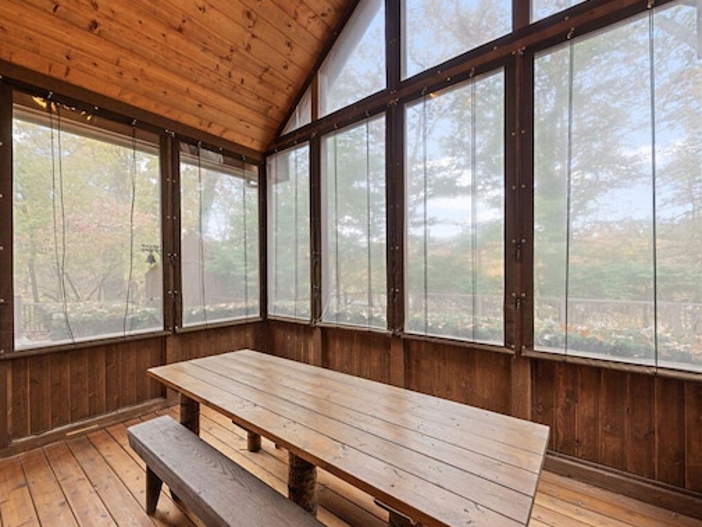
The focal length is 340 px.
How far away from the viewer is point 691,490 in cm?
177

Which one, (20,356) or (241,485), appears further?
(20,356)

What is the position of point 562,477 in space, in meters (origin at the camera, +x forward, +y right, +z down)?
(2.08, 1.29, 1.31)

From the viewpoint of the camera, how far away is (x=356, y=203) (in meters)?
3.10

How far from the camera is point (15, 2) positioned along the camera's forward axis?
80.9 inches

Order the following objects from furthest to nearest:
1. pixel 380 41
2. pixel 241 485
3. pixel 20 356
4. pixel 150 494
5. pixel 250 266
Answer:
pixel 250 266, pixel 380 41, pixel 20 356, pixel 150 494, pixel 241 485

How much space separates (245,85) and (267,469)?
3.21 m

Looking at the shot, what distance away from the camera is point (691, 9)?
1777mm

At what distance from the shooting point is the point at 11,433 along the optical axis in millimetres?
2263

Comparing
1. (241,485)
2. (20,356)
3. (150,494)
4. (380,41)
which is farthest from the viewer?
(380,41)

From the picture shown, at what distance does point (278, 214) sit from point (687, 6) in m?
3.29

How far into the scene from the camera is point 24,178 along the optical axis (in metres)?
2.33

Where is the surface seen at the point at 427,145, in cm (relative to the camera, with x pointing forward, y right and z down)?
(266, 58, -91)

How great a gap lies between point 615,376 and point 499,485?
58.6 inches

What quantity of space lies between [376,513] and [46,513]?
172cm

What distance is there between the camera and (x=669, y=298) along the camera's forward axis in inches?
71.0

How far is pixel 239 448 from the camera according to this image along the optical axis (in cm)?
236

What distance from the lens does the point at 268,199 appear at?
12.7ft

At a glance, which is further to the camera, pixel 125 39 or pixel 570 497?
pixel 125 39

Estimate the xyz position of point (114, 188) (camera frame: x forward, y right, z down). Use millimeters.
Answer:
(2743, -1933, -610)

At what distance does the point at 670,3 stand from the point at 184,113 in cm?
345

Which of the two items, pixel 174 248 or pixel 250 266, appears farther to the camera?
pixel 250 266

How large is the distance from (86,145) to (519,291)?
3.35m
